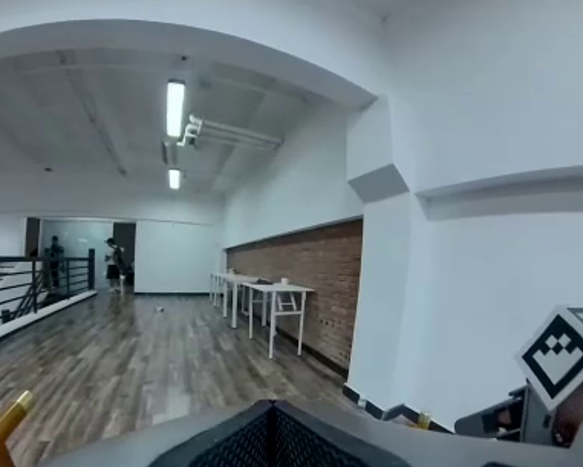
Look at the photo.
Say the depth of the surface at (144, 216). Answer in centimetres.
510.2 centimetres
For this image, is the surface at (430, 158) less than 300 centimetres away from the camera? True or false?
true
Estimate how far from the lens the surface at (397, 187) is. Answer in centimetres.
142.4 centimetres
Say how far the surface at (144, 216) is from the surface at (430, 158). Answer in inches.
227.2 inches
